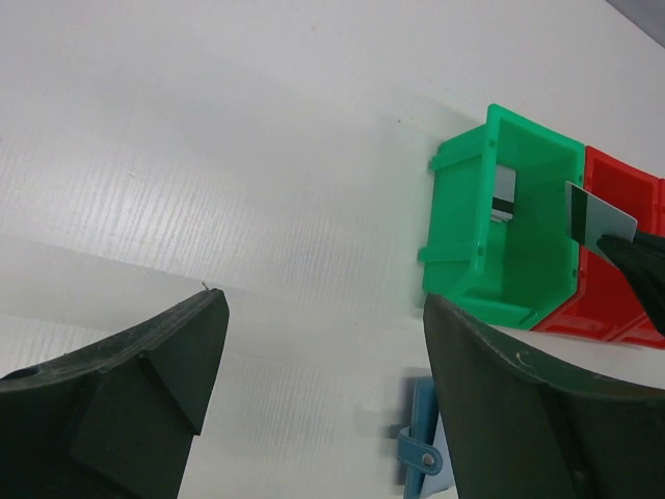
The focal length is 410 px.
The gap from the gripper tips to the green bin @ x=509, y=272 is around 33 centimeters.
